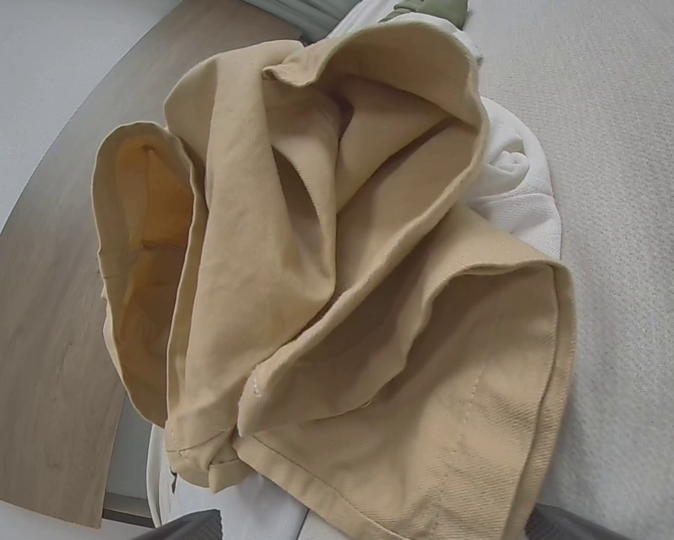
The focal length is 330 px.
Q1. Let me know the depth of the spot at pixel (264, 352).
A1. Roughly 106 millimetres.

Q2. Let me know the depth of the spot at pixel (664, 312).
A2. Roughly 55 millimetres.

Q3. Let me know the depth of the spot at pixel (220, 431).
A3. Roughly 120 millimetres.

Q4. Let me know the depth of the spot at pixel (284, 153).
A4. Roughly 105 millimetres.

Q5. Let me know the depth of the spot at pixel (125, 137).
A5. Roughly 139 millimetres.

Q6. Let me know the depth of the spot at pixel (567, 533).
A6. Roughly 45 millimetres.

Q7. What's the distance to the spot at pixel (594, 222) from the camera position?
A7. 81 millimetres from the camera.

